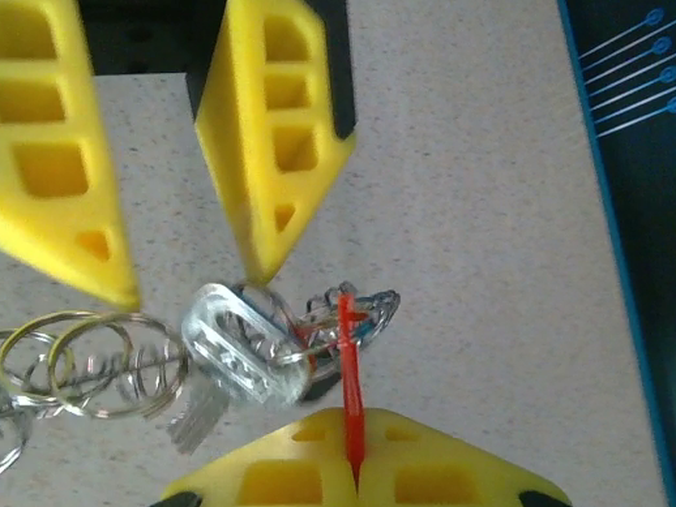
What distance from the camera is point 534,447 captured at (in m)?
0.446

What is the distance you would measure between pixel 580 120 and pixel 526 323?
0.939 ft

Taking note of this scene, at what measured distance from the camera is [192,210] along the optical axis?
0.329 metres

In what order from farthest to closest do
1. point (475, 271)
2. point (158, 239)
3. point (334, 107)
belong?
point (475, 271) > point (158, 239) > point (334, 107)

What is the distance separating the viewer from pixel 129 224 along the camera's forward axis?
1.007 ft

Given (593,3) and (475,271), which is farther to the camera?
(593,3)

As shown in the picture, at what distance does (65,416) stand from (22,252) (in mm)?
215

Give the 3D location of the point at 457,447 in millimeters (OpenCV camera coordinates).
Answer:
(17, 28, 74)

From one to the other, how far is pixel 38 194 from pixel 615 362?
0.580 m

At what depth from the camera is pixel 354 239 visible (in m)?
0.391

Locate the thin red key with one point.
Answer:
[349,365]

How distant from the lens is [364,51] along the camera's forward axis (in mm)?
439

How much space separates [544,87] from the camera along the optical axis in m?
0.579

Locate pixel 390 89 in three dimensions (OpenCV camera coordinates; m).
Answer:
(0.047, -0.145, 0.445)

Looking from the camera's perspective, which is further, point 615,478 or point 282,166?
point 615,478

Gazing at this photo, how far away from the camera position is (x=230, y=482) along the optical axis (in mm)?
66

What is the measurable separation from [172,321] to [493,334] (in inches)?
10.87

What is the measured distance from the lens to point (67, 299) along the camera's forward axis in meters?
0.281
